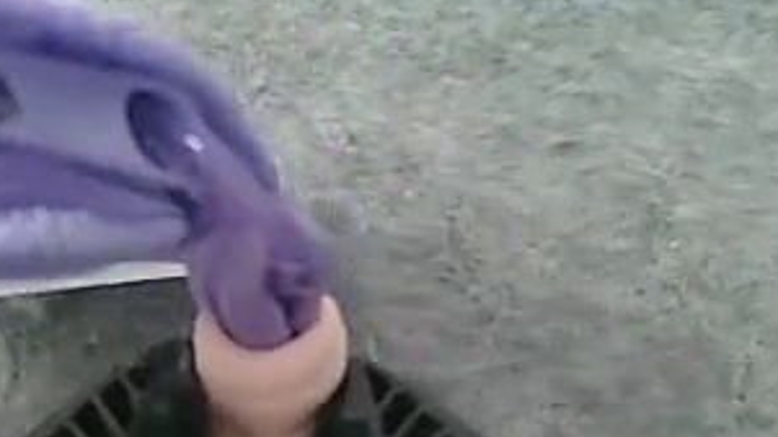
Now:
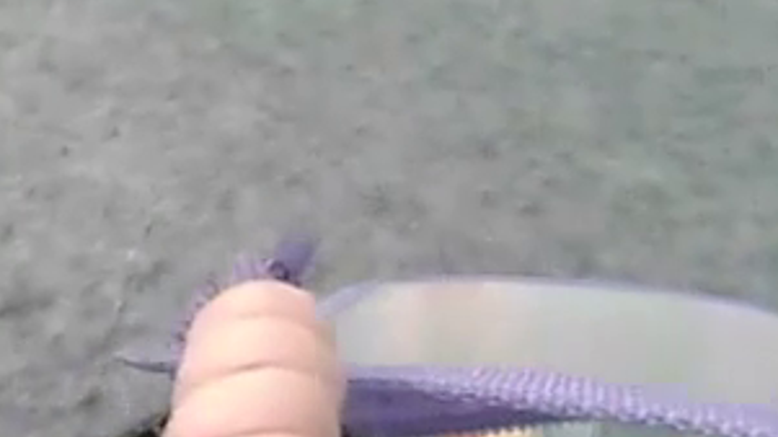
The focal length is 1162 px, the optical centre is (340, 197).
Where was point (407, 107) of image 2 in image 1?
[377, 8]
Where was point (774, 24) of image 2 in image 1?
out of view
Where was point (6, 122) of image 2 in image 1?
out of view
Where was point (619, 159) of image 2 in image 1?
[683, 44]
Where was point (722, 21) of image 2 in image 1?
out of view
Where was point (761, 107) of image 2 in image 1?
out of view
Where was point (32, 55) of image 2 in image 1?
out of view
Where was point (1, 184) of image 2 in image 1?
out of view
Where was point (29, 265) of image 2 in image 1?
out of view
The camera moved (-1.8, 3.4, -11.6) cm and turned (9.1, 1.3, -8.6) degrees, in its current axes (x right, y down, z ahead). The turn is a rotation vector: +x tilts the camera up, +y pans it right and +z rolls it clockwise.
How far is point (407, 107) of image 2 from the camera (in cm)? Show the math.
Match in image 1: (377, 8)
Lens distortion: small
With the camera's turn undone = (377, 8) rotated by (-9.1, -1.3, 8.6) degrees = (364, 199)
Shift in y = 199 - 107 = 92 px
Pixels from centre = 199 - 197 = 2 px
Depth = (focal length * move down - pixels from centre * move ahead) / shift = (1162 * 3.4 - 2 * (-11.6)) / 92 = (3950.8 - (-23.2)) / 92 = 3974 / 92 = 43.2 cm
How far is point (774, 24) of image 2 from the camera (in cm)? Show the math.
Match in image 1: out of view, so can't triangulate
Depth ~ 46.3 cm
